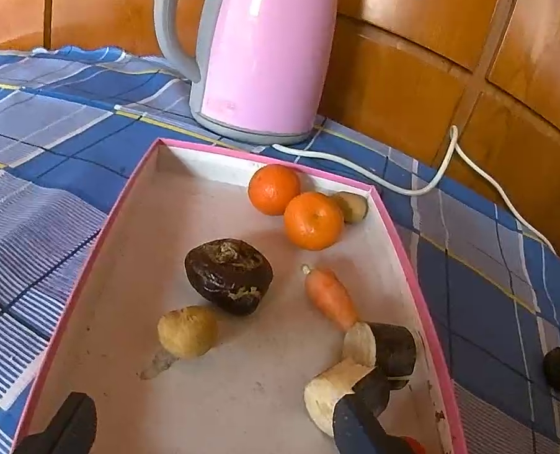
farther from viewpoint point (x=527, y=155) vs point (x=35, y=37) - point (x=35, y=37)
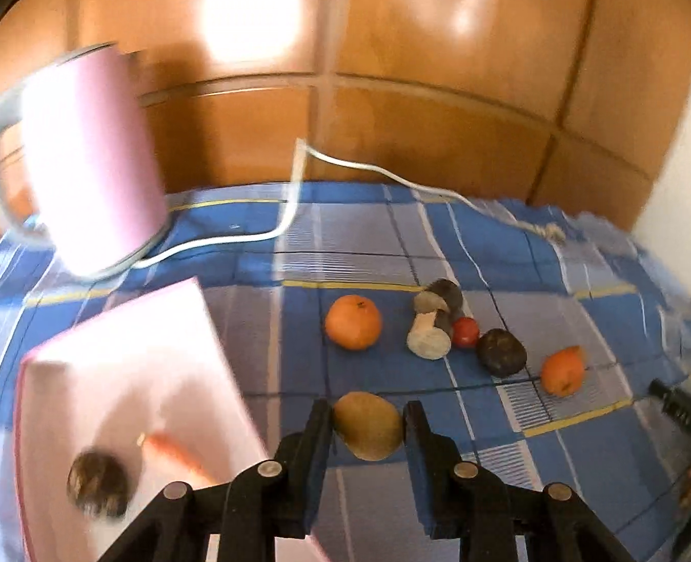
farther from viewpoint point (x=193, y=502) vs point (x=450, y=266) - point (x=450, y=266)
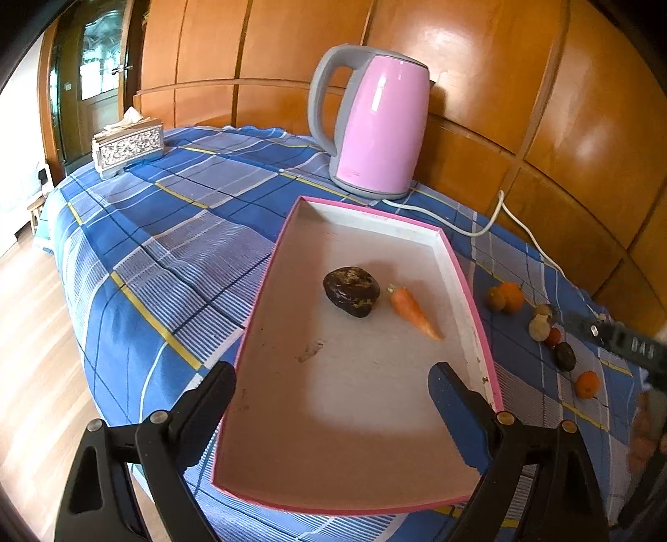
farther from viewpoint point (x=253, y=457) vs point (x=379, y=420) - point (x=379, y=420)
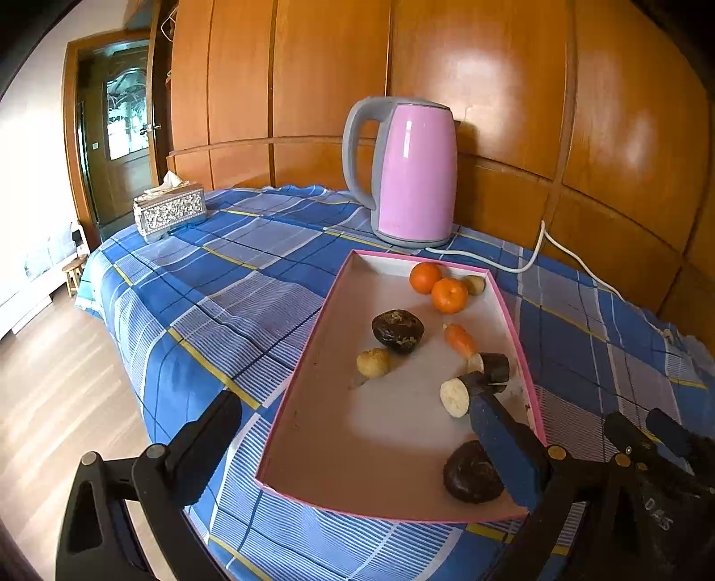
farther from viewpoint point (x=209, y=228) vs point (x=320, y=483) - point (x=209, y=228)
